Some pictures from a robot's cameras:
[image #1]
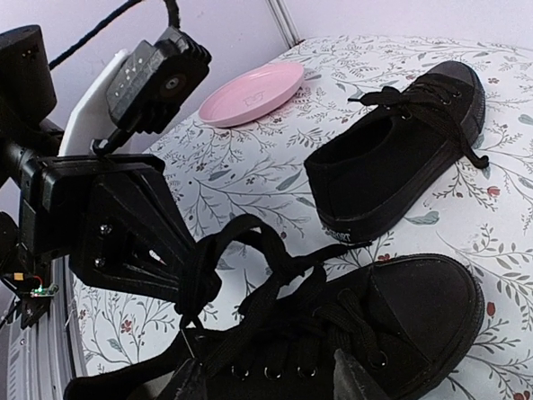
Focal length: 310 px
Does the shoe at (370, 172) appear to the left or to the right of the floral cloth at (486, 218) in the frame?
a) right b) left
b) left
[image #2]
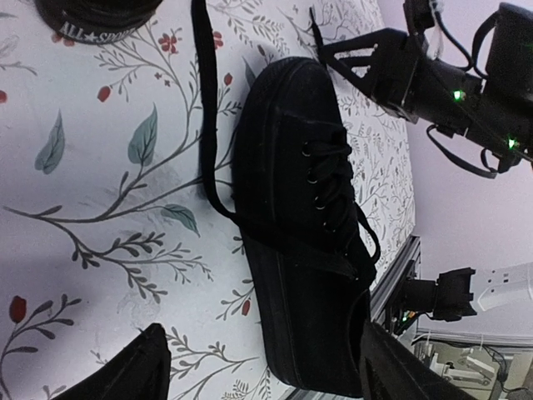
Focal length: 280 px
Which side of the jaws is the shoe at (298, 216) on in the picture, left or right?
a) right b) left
a) right
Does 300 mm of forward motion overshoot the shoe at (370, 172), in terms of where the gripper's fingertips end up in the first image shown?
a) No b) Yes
b) Yes
